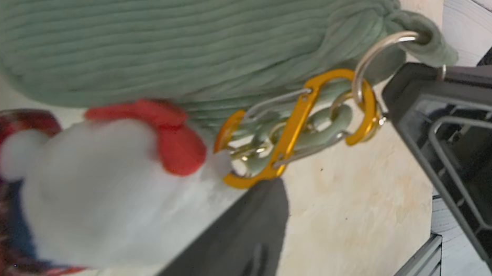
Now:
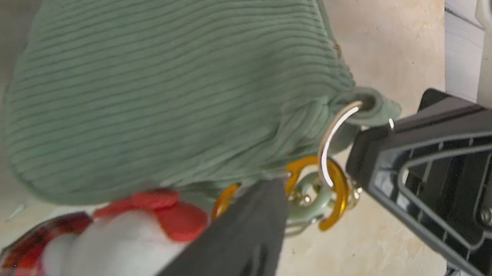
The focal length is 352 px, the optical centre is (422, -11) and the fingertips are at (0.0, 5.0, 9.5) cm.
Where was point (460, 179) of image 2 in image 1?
out of view
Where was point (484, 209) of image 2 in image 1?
out of view
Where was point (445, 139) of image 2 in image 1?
out of view
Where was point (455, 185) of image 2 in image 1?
[489, 156]
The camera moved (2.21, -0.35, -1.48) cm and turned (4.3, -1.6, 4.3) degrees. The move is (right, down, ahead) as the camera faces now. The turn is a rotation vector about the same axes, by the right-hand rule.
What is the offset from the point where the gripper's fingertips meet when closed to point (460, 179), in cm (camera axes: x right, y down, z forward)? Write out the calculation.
Match in image 1: out of view, so can't triangulate
Estimated depth: about 15.4 cm
Right of the camera: about 1.6 cm
Down from the camera: about 7.8 cm
Offset = (right, down, depth) - fingertips = (1.6, 7.8, 15.4) - (0.0, 5.0, 9.5) = (1.6, 2.8, 5.9) cm
Between the fingers? no
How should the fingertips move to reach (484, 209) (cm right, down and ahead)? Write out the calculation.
Match in image 1: out of view, so can't triangulate
Estimated depth: about 15.0 cm
Right of the camera: about 2.6 cm
Down from the camera: about 8.8 cm
Offset = (right, down, depth) - fingertips = (2.6, 8.8, 15.0) - (0.0, 5.0, 9.5) = (2.6, 3.8, 5.5) cm
Between the fingers? no
